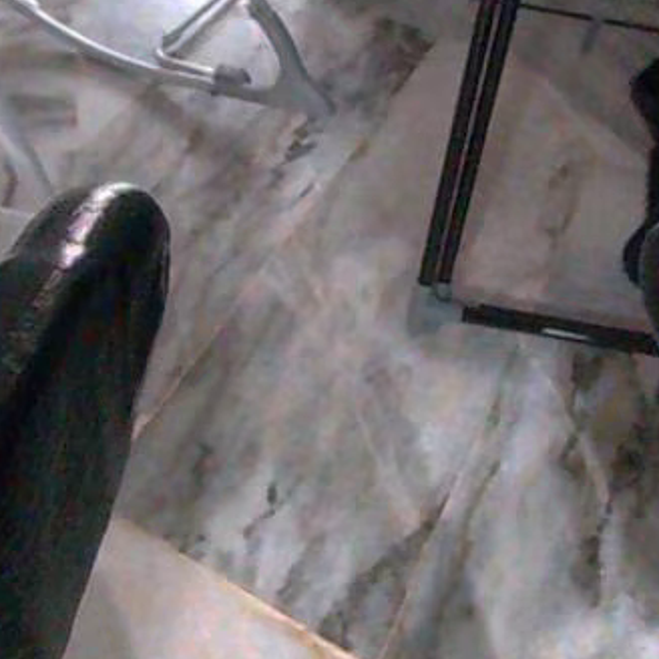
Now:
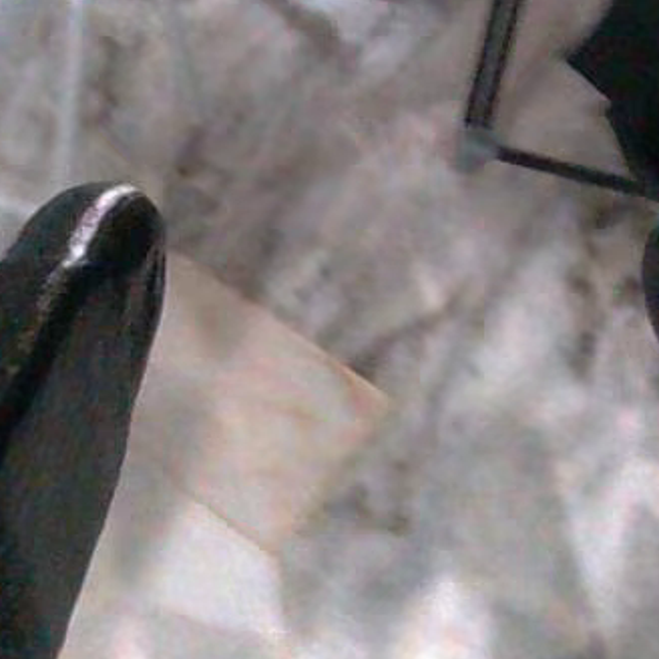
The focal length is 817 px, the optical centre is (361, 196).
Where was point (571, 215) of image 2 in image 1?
[546, 374]
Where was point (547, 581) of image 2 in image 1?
out of view
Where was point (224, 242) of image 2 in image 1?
[141, 470]
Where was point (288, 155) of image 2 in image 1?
[210, 333]
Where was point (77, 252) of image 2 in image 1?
on the gripper
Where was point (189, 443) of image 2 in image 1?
out of view
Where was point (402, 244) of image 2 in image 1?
[361, 442]
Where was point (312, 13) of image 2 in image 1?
[218, 130]
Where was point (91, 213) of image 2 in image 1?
on the gripper
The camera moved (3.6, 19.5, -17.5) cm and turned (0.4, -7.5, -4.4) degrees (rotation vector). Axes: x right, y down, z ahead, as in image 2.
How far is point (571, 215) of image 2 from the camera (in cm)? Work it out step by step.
Same point in image 1: (546, 374)
Lens distortion: small
Corrected for the turn = (546, 374) rotated by (-0.4, 7.5, 4.4) degrees = (648, 405)
Disparity in y = 405 - 215 = 190 px
Pixels from centre = 405 - 196 = 209 px
Depth = (focal length * move down - pixels from centre * move ahead) / disparity = (817 * 19.5 - 209 * (-17.5)) / 190 = (15931.5 - (-3657.5)) / 190 = 19589 / 190 = 103.1 cm
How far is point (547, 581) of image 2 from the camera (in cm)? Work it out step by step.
Same point in image 1: out of view, so can't triangulate
Depth: about 74.0 cm
